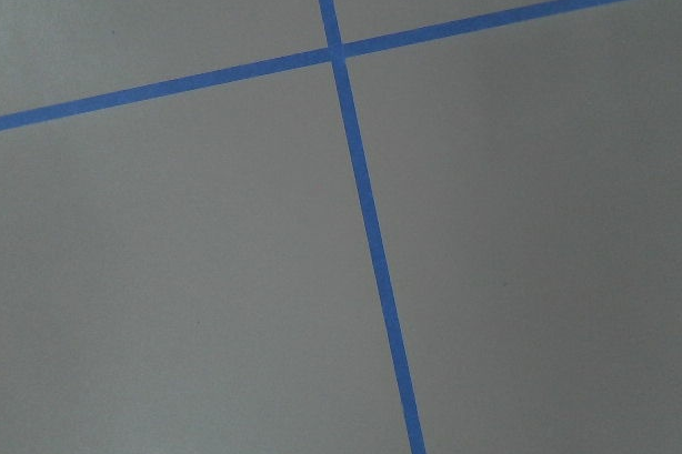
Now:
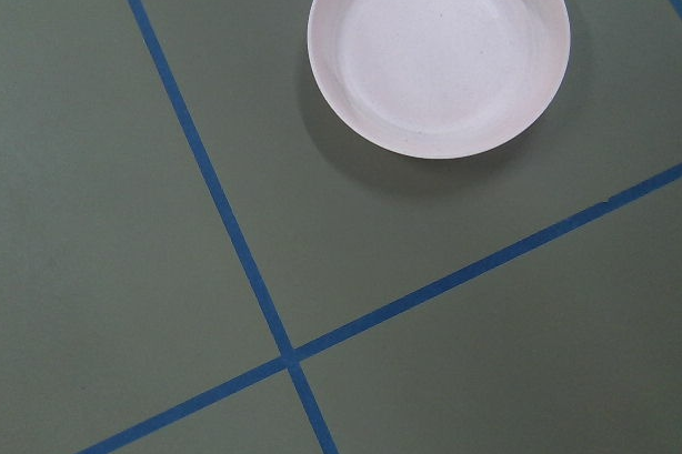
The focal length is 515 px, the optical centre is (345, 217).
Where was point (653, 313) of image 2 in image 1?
out of view
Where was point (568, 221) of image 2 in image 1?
out of view
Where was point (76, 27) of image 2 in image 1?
out of view
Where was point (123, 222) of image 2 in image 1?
out of view
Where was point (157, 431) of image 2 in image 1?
[184, 92]
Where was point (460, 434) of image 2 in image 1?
[491, 167]
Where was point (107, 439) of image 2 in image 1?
[131, 89]
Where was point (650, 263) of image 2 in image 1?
out of view
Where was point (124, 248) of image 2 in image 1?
out of view
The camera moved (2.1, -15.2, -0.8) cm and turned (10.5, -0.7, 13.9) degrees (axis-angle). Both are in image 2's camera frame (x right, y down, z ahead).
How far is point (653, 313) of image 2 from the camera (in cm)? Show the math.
Match in image 1: out of view, so can't triangulate
Depth ≈ 38.4 cm
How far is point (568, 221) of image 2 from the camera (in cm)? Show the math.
Match in image 1: out of view, so can't triangulate
Depth ≈ 39.7 cm
